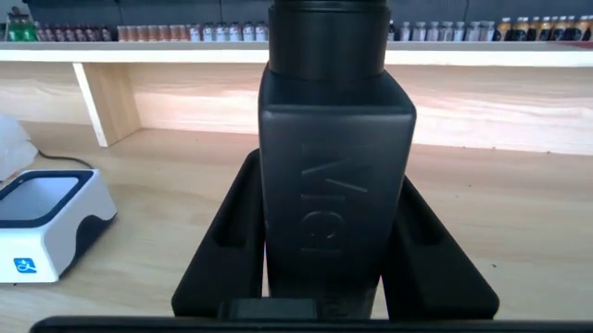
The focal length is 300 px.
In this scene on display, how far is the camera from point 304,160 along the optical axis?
70 mm

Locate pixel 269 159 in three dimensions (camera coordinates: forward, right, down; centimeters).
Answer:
(7.1, -0.6, -0.2)

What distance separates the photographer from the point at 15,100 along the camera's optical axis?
68.1cm

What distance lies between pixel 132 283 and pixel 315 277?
0.835ft

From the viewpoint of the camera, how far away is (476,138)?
20.85 inches

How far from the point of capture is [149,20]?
193.9 centimetres

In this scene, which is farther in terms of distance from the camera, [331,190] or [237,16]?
[237,16]

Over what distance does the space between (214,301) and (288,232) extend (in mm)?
25

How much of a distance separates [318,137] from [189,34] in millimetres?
2120

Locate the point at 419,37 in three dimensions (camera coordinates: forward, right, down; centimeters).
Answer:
(165.5, 67.9, -71.4)

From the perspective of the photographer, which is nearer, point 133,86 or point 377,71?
point 377,71

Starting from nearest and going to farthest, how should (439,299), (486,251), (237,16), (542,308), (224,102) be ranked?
(439,299), (542,308), (486,251), (224,102), (237,16)

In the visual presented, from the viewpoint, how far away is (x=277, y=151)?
69mm

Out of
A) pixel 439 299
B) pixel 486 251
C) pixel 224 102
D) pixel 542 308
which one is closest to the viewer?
pixel 439 299

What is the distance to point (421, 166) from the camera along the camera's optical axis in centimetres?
48.5

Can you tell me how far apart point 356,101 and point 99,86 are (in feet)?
1.96

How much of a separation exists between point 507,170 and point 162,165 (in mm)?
545

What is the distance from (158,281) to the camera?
0.911 ft

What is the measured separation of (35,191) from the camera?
11.42 inches

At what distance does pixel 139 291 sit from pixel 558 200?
510 mm

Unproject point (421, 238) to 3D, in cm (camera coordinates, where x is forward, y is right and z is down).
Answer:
(8.6, 3.6, 2.0)

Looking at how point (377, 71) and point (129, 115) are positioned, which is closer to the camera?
point (377, 71)

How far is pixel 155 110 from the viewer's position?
0.62 m
